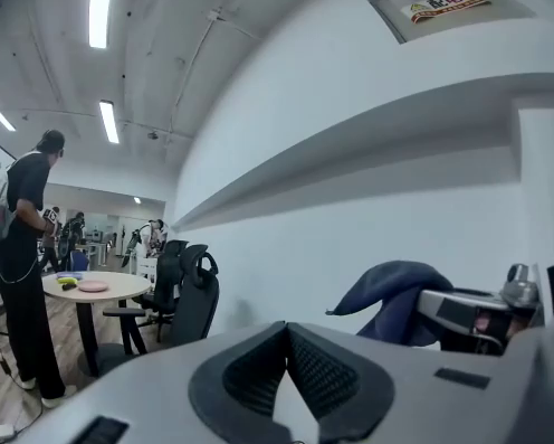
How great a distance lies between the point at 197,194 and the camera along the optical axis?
1459 millimetres

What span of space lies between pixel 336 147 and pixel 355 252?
0.339 metres

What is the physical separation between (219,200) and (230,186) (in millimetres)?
336

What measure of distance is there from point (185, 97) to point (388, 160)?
2868mm

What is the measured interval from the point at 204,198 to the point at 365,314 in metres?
1.221

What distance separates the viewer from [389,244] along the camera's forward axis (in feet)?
1.249

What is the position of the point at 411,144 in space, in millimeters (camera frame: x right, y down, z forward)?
(350, -214, 357)

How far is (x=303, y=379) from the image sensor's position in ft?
0.247

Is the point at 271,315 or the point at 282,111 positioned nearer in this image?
the point at 282,111

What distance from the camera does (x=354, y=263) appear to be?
1.476 ft

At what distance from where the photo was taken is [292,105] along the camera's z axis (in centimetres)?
53.9

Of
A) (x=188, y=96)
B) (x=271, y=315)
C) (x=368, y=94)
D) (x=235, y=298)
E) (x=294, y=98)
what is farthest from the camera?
(x=188, y=96)

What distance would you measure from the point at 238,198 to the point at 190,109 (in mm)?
2278

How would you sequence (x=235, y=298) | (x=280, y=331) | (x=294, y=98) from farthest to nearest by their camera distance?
1. (x=235, y=298)
2. (x=294, y=98)
3. (x=280, y=331)

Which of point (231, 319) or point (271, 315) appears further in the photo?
point (231, 319)

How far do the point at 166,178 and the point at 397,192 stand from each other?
15.492ft

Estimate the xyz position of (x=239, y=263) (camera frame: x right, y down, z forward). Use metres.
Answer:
(-0.231, 0.251, 1.003)

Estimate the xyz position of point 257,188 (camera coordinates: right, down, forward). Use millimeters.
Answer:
(-109, -187, 934)

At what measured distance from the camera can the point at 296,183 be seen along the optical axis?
0.698 m

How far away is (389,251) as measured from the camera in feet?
1.240

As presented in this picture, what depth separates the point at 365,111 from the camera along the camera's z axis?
348mm

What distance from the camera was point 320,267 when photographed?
0.545 m

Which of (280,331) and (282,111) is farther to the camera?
(282,111)
